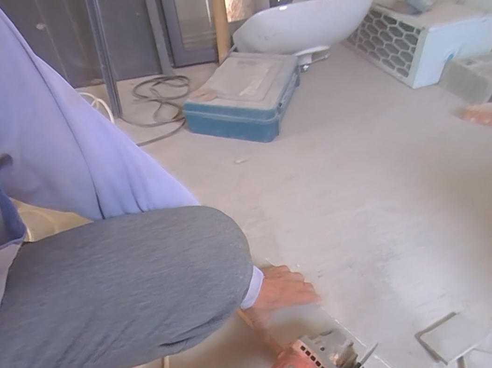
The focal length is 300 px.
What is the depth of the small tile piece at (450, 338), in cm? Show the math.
Opposite edges: (428, 352), (477, 323)
True size ≈ 9.7 cm
Size in the image = √((477 - 428)² + (352 - 323)²) = 57 px
Distance from the camera = focal length × true size / size in the image = 300 × 9.7 / 57 = 51.1 cm
